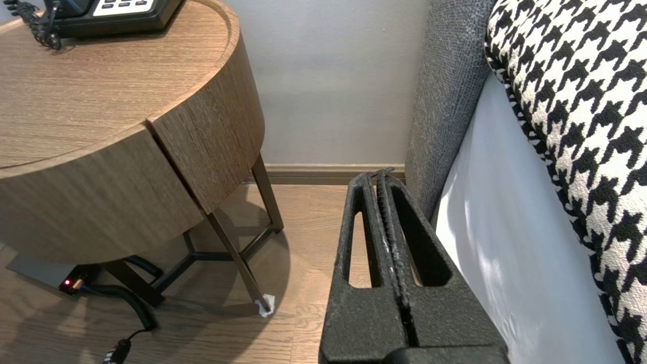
* **range to the spot at pixel <190, 235> (cm):** 93.1
* **the spot at pixel <280, 322> distance from lens (cm):** 81.7
* **the spot at pixel <248, 153> vs the spot at pixel <67, 151> farther:** spot at pixel <248, 153>
* **sensor-to-spot at pixel <88, 182> distance (cm):** 29.5
* **distant one of the spot at pixel <264, 301>, the spot at pixel <631, 322>:** spot at pixel <264, 301>
